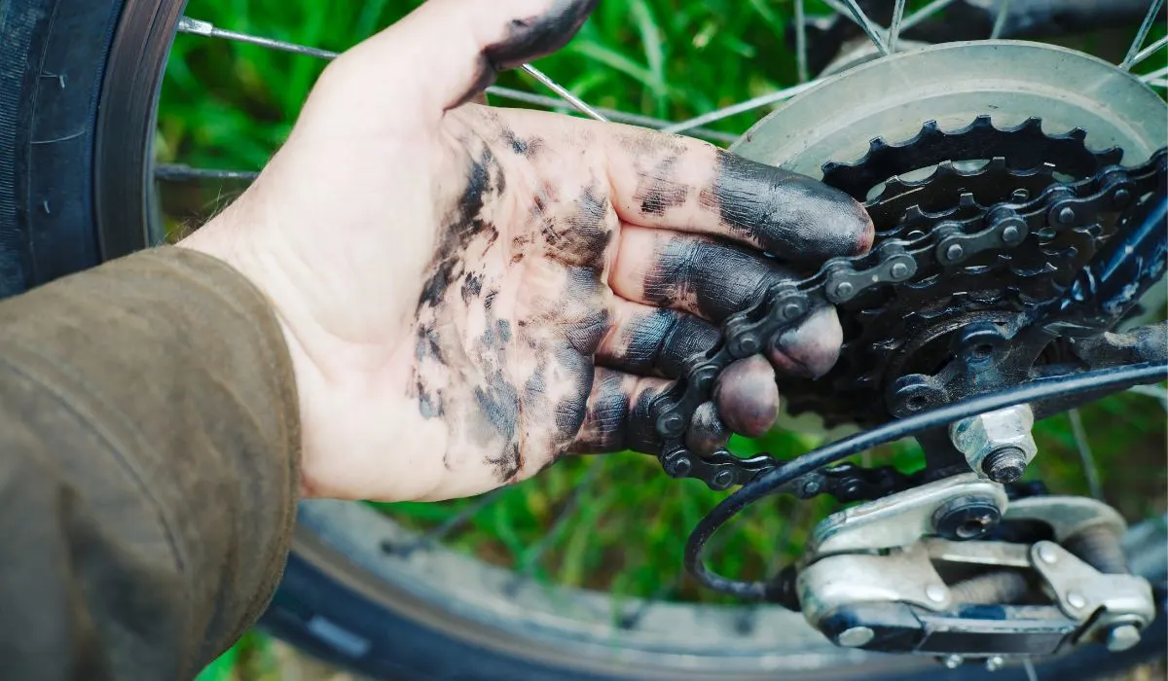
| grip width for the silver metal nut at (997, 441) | 1.6 cm |
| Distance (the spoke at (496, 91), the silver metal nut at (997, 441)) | 15.7 cm |
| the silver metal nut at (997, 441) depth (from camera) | 33.0 cm |
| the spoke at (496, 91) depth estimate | 38.1 cm |
